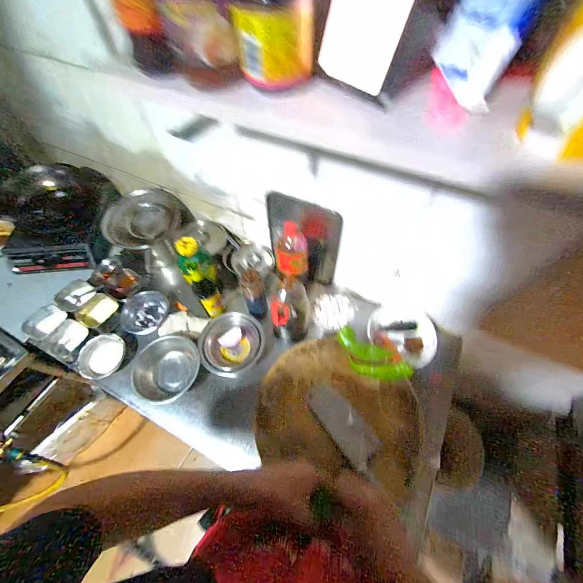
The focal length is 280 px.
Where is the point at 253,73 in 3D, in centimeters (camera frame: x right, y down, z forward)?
(-3.8, -21.7, 27.8)

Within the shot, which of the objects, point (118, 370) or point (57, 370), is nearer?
point (118, 370)

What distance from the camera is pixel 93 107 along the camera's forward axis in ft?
2.953

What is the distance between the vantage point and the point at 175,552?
566 millimetres

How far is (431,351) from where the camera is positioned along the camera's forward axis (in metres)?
0.792

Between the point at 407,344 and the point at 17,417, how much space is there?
1.488m

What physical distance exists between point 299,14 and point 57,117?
109.7 cm

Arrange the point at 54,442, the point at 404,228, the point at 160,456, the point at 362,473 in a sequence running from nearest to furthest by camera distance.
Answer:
1. the point at 362,473
2. the point at 404,228
3. the point at 54,442
4. the point at 160,456

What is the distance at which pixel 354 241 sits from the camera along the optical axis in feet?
2.970

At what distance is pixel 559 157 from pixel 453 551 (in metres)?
1.548

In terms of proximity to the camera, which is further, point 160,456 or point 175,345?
point 160,456

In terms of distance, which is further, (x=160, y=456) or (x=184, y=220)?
(x=160, y=456)

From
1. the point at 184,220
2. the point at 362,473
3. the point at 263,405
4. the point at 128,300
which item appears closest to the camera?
the point at 362,473

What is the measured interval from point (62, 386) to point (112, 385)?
29.29 inches

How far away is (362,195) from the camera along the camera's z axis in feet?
2.743

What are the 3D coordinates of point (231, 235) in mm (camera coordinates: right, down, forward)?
(-219, -206, 1021)

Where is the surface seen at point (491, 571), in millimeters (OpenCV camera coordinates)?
(843, 1184, 1181)

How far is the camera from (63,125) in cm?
96.5

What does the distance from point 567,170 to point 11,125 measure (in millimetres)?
1555

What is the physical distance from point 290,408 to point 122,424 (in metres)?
1.474

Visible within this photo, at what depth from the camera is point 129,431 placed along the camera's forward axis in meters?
1.683

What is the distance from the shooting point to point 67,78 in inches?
32.09

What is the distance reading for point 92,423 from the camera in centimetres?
154.8
